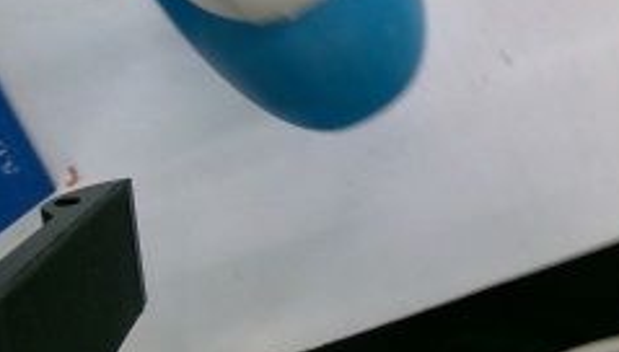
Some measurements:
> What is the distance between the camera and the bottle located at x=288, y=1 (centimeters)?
9.7 centimeters, roughly.
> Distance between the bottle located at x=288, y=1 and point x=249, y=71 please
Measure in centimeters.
I get 2.0 centimeters.
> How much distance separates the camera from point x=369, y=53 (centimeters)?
Roughly 11.3 centimeters from the viewpoint.
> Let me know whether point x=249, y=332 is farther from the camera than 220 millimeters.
yes
